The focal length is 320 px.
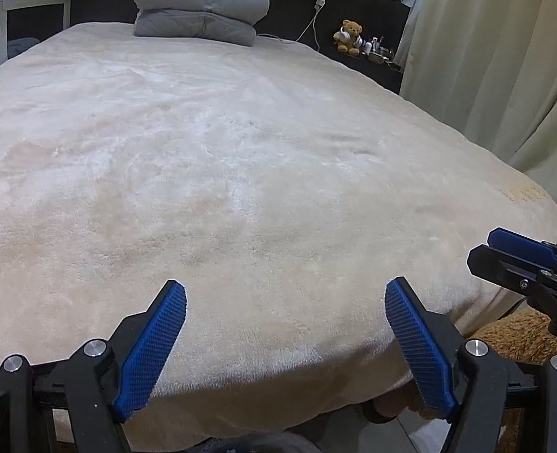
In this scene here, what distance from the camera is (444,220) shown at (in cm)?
40.0

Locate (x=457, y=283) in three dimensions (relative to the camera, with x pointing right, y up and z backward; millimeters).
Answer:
(207, -70, -323)

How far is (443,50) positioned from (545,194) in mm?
1498

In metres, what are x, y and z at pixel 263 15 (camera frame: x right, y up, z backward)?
(-0.084, 1.069, -1.361)

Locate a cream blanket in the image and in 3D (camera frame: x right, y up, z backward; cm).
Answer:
(209, 169), at (-7.8, 6.3, -34.8)

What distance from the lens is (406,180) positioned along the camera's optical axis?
1.430ft

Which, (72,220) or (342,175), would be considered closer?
(72,220)

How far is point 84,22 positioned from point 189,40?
880 millimetres

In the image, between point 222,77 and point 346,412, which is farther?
point 222,77

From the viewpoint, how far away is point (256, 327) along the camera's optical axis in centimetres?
23.3

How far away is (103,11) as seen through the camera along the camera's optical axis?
4.470 feet

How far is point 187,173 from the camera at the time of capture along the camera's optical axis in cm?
33.0

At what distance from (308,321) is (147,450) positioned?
0.696 feet

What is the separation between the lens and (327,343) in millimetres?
244

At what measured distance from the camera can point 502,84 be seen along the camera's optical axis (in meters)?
1.20

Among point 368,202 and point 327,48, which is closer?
point 368,202

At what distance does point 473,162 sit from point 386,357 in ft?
1.83

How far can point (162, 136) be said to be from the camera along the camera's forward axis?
15.21 inches

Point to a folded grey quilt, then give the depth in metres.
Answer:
(199,4), 1.206 metres
